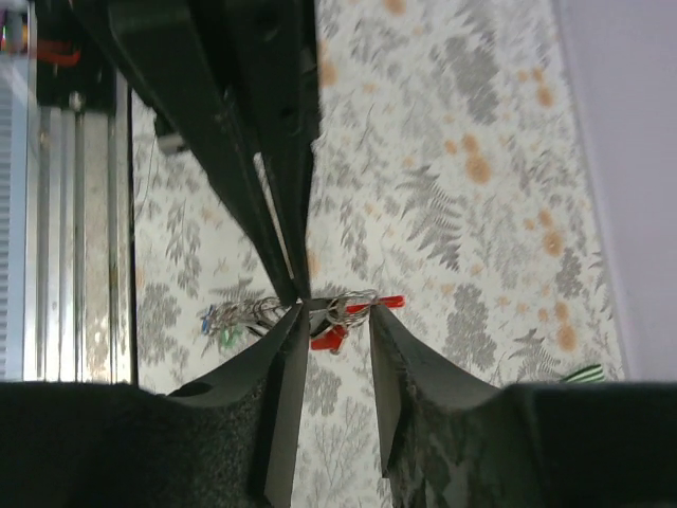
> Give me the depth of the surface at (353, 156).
21.4 in.
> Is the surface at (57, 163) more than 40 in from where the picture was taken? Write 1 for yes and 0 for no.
0
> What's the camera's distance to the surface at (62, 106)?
16.6 in.
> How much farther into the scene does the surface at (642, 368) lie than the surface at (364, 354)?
6.4 in.
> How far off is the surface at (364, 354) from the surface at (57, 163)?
15.3 in.
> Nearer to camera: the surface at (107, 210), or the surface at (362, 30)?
The surface at (107, 210).
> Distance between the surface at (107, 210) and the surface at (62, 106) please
4.6 in.
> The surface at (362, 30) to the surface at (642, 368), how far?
26.9 in.
